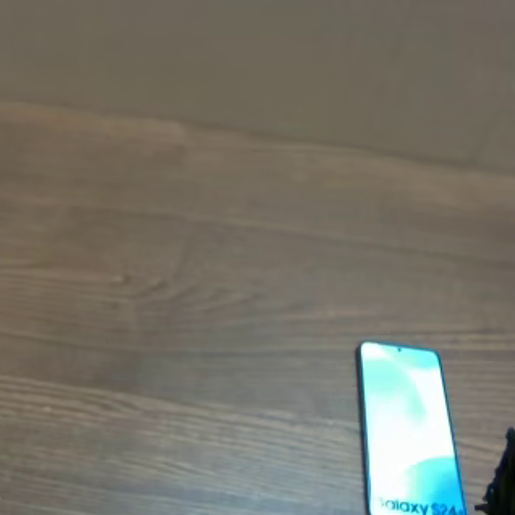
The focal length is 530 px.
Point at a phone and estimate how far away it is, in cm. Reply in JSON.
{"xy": [412, 468], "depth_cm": 41.9}
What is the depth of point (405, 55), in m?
0.576
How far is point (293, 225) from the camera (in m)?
0.578
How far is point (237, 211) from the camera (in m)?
0.584
